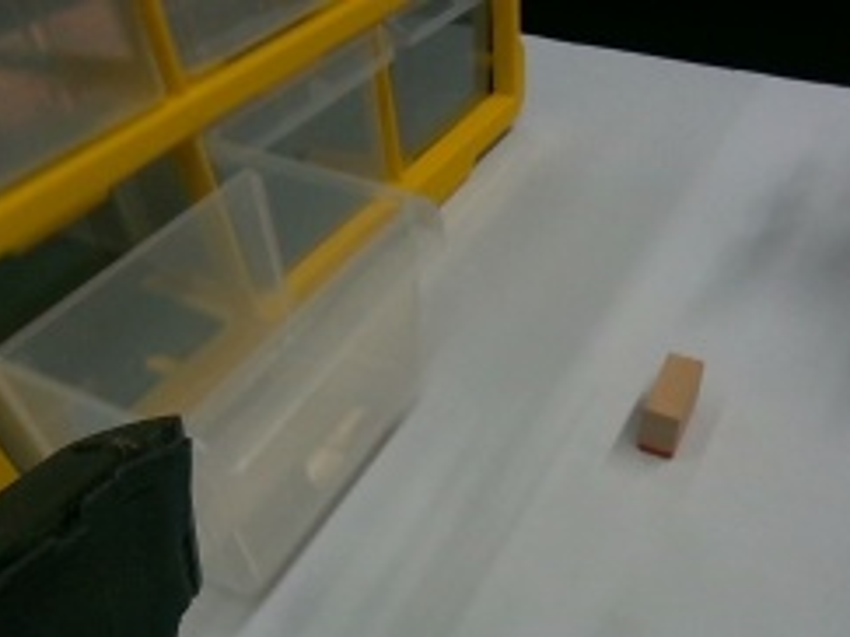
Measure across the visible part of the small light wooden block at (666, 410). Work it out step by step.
Actual size ≈ 4.0 cm
Endpoints: (651, 449), (687, 358)
Size in pixels = √((687 − 651)² + (449 − 358)²) = 98 px
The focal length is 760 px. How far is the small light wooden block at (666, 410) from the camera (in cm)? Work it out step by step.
Depth = focal length × actual size / size in pixels = 760 × 4.0 / 98 = 31.0 cm
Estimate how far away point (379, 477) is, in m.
0.298
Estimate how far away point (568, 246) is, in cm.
40.4
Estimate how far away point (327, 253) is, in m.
0.282
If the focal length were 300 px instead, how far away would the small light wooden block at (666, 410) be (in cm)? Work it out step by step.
Depth = focal length × actual size / size in pixels = 300 × 4.0 / 98 = 12.2 cm
